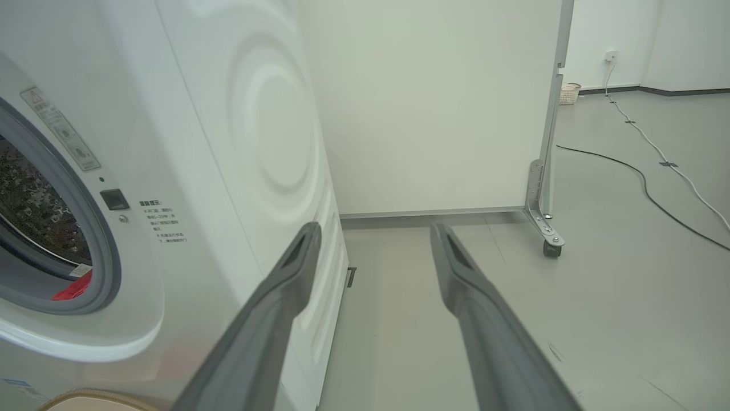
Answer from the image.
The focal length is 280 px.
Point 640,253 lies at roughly 30.2 inches from the camera.
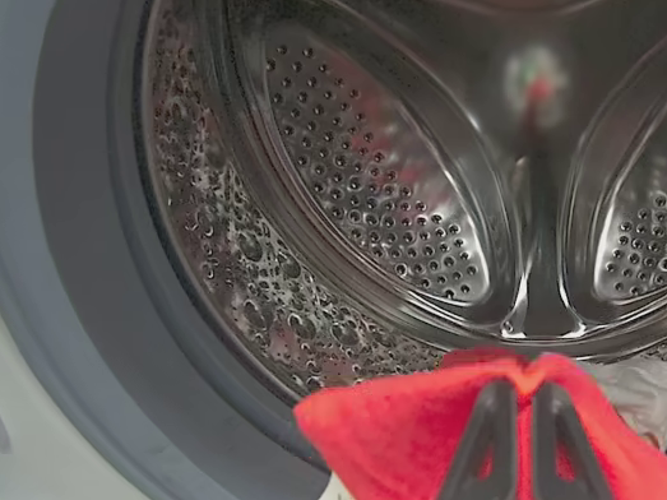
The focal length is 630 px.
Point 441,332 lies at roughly 23.9 inches from the camera.
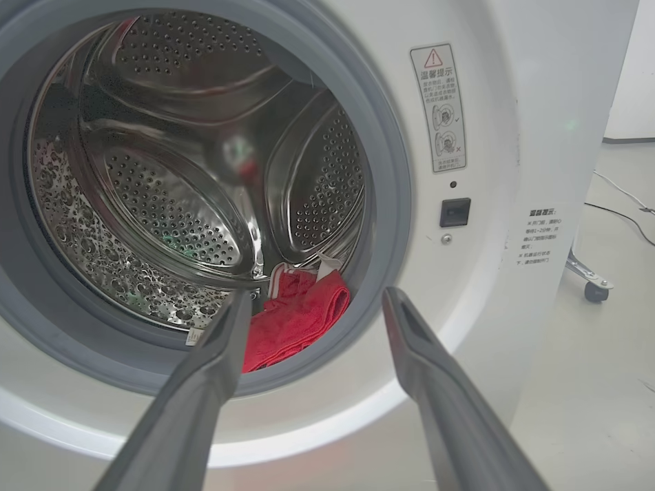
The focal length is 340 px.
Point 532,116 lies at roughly 7.9 inches from the camera.
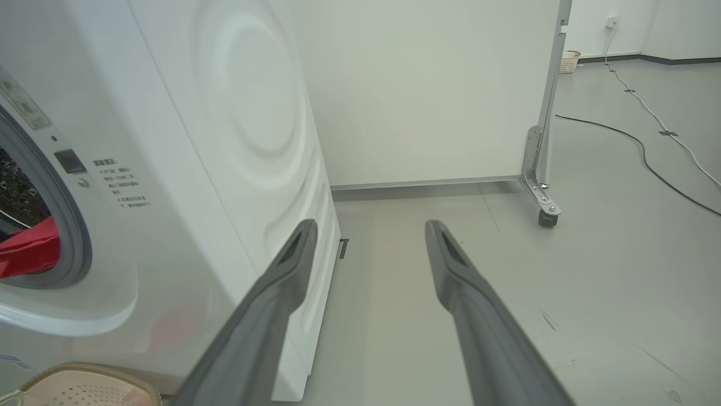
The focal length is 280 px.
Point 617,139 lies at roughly 46.4 inches from the camera.
